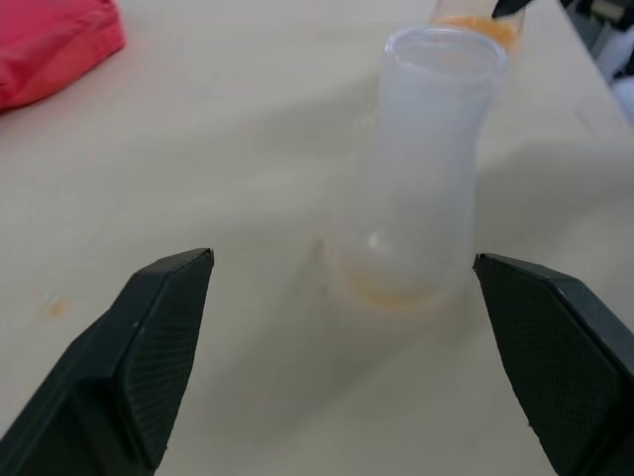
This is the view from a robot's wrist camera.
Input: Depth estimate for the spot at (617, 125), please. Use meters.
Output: roughly 0.348 m
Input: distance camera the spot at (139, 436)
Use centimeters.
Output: roughly 6.2 cm
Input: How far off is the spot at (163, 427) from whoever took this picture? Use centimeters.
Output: roughly 7.0 cm
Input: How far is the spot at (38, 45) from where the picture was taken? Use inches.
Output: roughly 14.8 in
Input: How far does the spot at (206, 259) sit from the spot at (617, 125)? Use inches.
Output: roughly 15.9 in
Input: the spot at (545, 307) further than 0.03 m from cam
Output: yes
